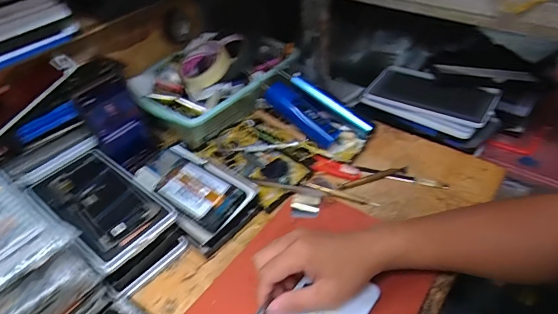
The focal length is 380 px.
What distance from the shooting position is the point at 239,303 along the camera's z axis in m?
0.414

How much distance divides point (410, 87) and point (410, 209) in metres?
0.231

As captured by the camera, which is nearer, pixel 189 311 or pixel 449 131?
pixel 189 311

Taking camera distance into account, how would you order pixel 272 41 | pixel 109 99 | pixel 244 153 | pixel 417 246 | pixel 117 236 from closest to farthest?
1. pixel 417 246
2. pixel 117 236
3. pixel 109 99
4. pixel 244 153
5. pixel 272 41

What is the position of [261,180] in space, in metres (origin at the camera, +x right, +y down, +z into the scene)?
(-0.023, 0.033, 0.522)

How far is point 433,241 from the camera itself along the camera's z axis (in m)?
0.386

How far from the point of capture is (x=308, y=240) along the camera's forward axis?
0.382 m

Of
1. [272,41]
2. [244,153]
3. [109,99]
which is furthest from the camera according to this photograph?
[272,41]

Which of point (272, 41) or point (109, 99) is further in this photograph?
point (272, 41)

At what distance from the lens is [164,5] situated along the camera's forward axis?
571mm

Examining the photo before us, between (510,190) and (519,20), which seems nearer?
(519,20)

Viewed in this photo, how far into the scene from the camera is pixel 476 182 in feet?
1.656

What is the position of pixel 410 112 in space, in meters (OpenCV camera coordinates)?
(0.193, -0.066, 0.562)

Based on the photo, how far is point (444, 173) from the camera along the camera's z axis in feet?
1.726

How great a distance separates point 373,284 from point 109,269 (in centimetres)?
28.4

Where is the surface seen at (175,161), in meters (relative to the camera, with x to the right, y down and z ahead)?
(-0.144, 0.006, 0.533)

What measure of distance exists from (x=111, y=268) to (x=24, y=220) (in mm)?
105

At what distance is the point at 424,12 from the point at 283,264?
332 millimetres

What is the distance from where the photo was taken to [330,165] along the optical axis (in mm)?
538

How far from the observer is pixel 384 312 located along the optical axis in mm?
391

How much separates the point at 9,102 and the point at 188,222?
11.08 inches

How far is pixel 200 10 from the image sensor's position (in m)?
0.694

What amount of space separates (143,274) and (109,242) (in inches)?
2.25
